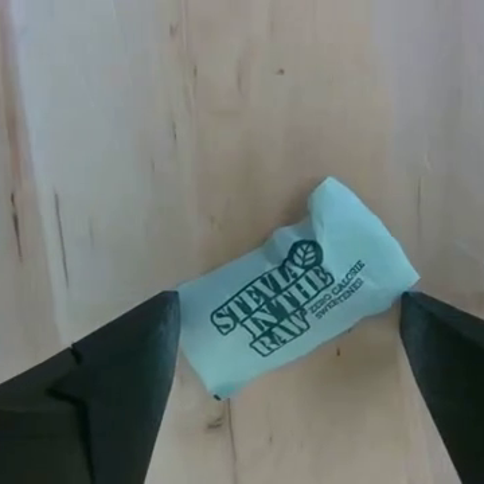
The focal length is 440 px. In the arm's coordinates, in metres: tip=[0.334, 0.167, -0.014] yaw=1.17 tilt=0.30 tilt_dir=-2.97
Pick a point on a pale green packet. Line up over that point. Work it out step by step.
Pale green packet: at (330, 273)
Going straight down, the gripper lands at: (301, 314)
Offset right in the picture ≈ 0.007 m
Offset up in the picture ≈ 0.013 m
Picture right, in the arm's axes = (cos(yaw), sin(yaw)) = (cos(1.17), sin(1.17)) = (0.390, 0.921)
Picture up, in the arm's axes = (-sin(yaw), cos(yaw)) = (-0.921, 0.390)
Move = offset right · picture right + offset up · picture up = 0.007 · (0.390, 0.921) + 0.013 · (-0.921, 0.390) = (-0.009, 0.012) m
Target = tip + move = (0.334, 0.167) + (-0.009, 0.012) = (0.325, 0.179) m
Length of the move = √((-0.009)² + 0.012²) = 0.015 m
Lined up before moving (within 0.02 m)? 0.015 < 0.02, so yes
